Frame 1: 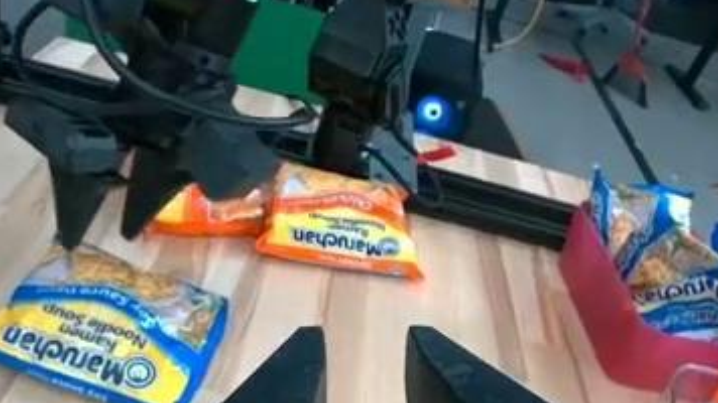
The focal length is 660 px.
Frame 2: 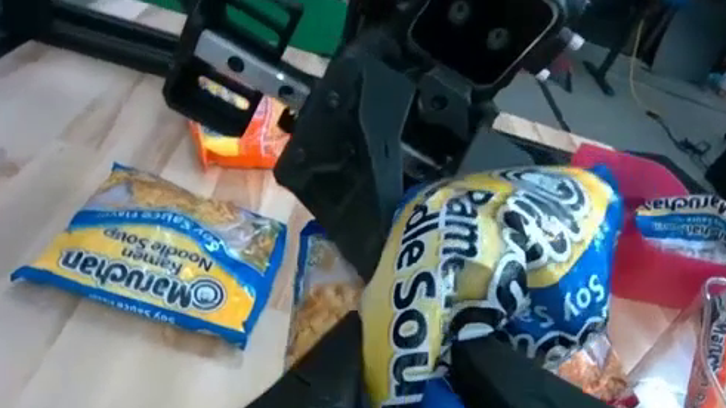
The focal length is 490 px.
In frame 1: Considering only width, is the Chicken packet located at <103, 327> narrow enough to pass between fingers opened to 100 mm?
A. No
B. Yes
A
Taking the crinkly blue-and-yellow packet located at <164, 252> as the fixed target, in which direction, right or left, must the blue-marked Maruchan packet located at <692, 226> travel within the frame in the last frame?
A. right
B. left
B
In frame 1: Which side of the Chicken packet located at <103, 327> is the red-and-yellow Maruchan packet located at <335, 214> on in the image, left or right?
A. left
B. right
B
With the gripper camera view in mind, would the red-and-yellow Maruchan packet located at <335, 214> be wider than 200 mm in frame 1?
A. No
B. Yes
A
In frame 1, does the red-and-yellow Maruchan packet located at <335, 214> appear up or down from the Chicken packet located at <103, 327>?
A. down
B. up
B
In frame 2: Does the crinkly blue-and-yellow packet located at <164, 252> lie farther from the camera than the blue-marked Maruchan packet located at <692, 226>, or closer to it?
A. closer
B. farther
A
